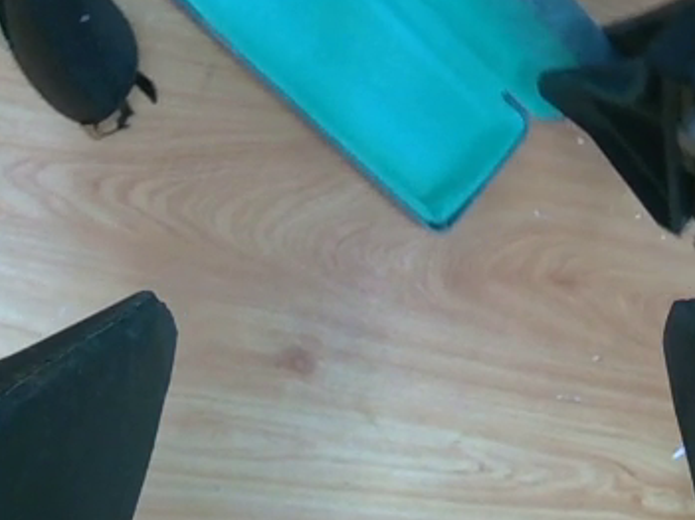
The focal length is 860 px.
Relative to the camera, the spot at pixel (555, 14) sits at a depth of 28.8 centimeters.
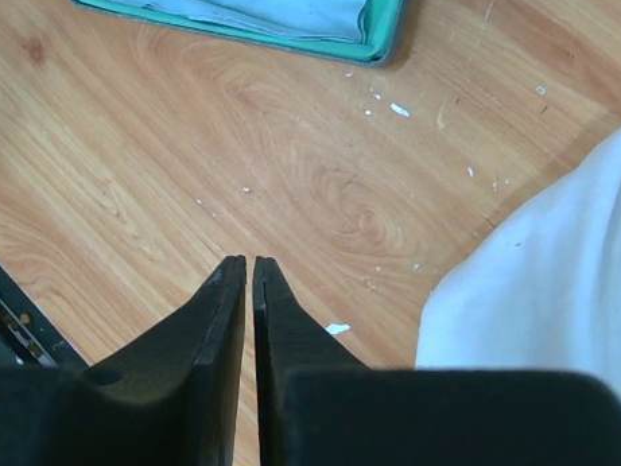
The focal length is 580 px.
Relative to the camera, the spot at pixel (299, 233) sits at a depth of 26.5 centimeters.
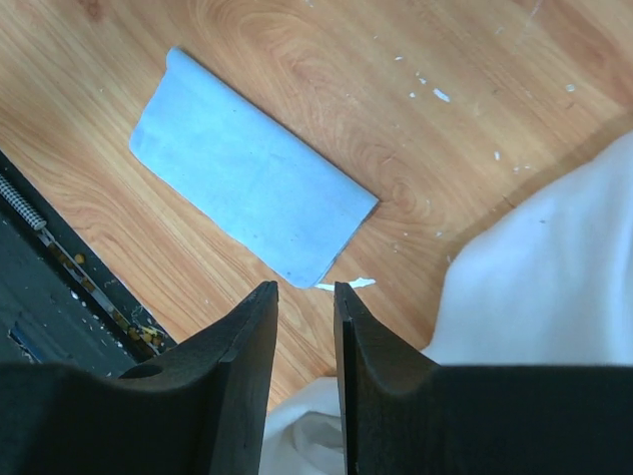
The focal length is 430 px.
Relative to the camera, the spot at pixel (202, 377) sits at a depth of 6.9 centimeters.
